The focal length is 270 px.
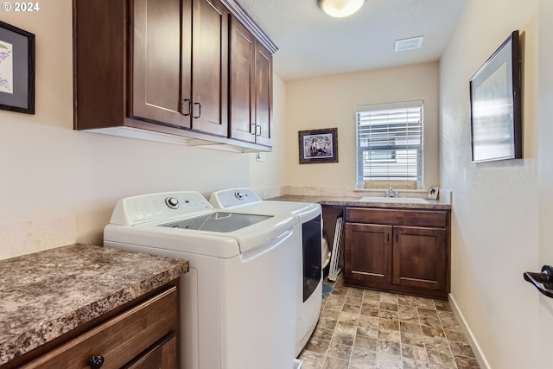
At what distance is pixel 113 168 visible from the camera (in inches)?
53.4

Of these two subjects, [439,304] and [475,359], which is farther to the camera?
[439,304]

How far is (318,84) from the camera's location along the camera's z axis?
11.5 feet

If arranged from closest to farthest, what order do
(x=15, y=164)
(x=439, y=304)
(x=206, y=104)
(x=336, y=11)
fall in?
1. (x=15, y=164)
2. (x=206, y=104)
3. (x=336, y=11)
4. (x=439, y=304)

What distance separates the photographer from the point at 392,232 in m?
2.64

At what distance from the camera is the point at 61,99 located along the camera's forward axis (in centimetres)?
114

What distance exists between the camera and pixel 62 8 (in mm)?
1144

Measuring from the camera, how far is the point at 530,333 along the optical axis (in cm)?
111

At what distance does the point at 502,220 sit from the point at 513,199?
0.56 ft

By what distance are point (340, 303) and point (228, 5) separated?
8.22 ft

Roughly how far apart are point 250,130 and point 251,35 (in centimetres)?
69

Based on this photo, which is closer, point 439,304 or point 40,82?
point 40,82

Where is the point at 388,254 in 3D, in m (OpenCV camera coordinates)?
(1.10, 0.69, 2.66)

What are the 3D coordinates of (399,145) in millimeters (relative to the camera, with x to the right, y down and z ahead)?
(1444, -456, 3174)

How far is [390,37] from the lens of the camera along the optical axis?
2434 mm

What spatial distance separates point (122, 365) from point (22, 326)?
11.9 inches

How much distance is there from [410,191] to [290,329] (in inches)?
90.2

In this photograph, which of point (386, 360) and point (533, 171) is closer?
point (533, 171)

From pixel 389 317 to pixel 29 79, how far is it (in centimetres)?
267

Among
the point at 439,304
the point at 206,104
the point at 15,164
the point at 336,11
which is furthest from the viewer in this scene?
the point at 439,304

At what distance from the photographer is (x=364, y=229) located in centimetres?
274

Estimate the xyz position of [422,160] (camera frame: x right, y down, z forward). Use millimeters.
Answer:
(1652, -274, 3070)

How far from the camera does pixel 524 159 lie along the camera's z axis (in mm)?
1162
